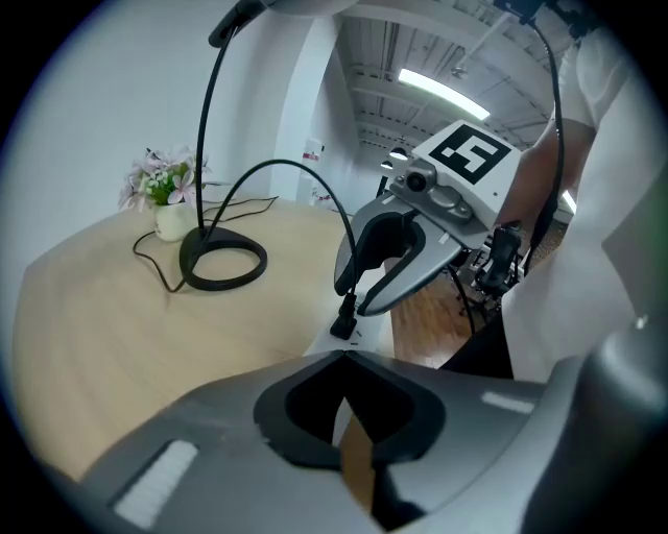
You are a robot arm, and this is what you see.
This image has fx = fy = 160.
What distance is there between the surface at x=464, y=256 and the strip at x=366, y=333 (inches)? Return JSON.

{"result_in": 4.9}

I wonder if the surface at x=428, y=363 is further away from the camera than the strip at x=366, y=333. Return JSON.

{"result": true}

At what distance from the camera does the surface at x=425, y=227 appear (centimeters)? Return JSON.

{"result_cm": 12.6}

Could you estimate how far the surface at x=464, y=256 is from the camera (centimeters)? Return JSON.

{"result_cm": 12.5}

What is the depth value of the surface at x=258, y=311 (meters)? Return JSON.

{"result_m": 0.184}

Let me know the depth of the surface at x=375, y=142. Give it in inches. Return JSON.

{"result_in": 133.1}

